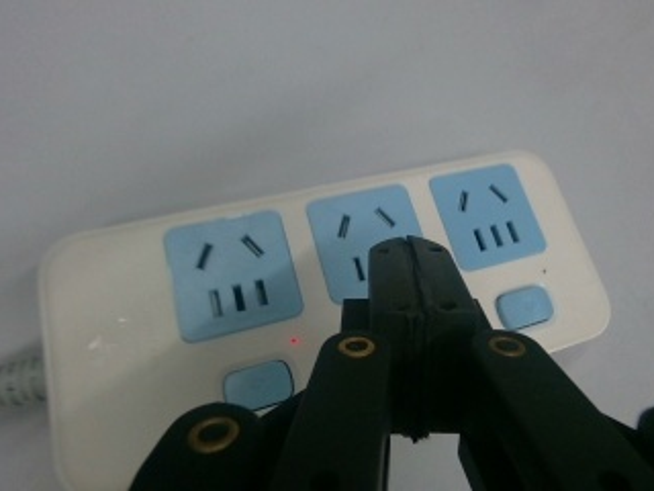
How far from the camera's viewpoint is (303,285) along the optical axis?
0.132 meters

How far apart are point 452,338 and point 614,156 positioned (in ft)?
0.577

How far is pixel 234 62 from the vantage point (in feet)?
0.632

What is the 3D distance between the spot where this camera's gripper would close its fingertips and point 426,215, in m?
0.038

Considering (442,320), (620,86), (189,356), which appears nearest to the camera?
(442,320)

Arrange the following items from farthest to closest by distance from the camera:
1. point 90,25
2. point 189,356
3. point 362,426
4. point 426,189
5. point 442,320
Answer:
point 90,25 → point 426,189 → point 189,356 → point 442,320 → point 362,426

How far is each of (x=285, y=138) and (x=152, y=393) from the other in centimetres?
10.8

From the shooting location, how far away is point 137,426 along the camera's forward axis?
0.117m

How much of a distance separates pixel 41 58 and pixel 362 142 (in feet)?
0.430

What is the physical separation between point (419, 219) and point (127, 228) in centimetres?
8.8

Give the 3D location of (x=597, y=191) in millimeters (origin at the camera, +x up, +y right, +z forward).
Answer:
(25, 123, 191)

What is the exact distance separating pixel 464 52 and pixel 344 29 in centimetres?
5.9

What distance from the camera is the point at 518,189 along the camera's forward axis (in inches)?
5.93

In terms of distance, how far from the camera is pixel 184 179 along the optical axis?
17.4cm

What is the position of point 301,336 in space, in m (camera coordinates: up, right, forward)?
(-0.026, -0.007, 0.127)

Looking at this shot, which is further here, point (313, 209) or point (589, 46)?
point (589, 46)

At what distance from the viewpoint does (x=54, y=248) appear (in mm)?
130

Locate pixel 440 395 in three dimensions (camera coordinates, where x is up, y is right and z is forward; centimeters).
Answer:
(-2.7, 2.0, 7.8)

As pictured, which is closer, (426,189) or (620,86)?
(426,189)

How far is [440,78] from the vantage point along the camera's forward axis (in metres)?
0.201

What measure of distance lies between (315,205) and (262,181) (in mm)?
44

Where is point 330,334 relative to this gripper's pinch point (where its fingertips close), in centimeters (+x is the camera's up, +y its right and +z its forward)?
(-1.8, -1.8, 1.5)

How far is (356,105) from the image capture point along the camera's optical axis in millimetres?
192

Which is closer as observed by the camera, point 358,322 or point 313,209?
point 358,322

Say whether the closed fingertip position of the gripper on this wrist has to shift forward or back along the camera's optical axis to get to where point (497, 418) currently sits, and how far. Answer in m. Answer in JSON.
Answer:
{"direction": "back", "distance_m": 0.052}

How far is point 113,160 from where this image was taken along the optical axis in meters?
0.173

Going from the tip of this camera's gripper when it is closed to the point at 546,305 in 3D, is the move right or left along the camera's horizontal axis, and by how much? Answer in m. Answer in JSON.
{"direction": "right", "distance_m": 0.052}
